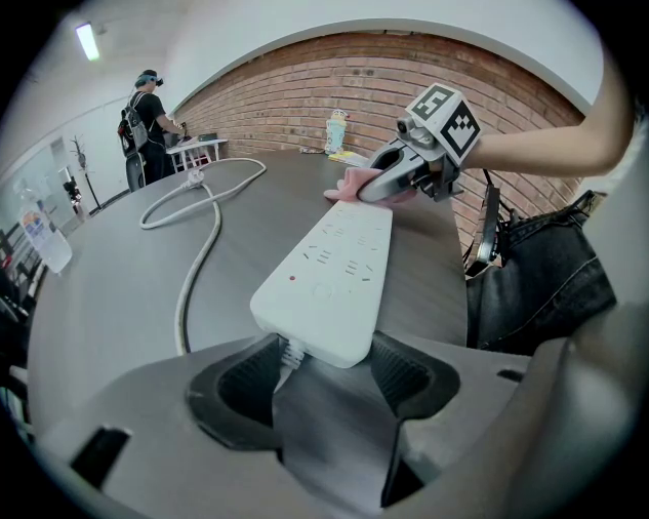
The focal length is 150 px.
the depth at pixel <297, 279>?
11.5cm
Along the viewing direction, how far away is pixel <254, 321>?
11.6cm
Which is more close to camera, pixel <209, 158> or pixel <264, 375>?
pixel <264, 375>
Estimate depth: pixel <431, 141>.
14.0cm
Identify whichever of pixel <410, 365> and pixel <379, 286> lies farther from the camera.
pixel <379, 286>
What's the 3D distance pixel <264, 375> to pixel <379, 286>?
10.0cm
